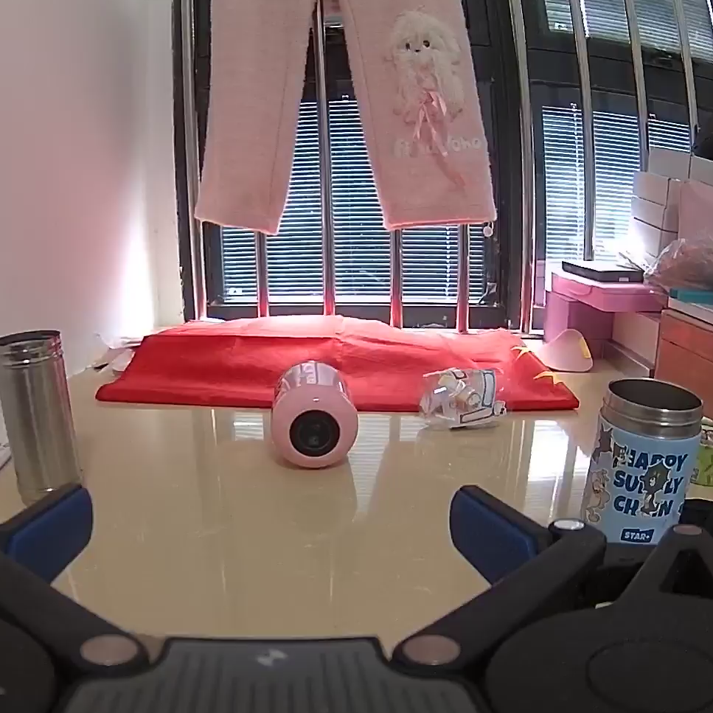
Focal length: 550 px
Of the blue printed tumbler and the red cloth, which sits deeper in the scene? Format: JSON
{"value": "red cloth"}
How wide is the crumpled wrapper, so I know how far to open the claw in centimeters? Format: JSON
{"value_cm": 6.1}
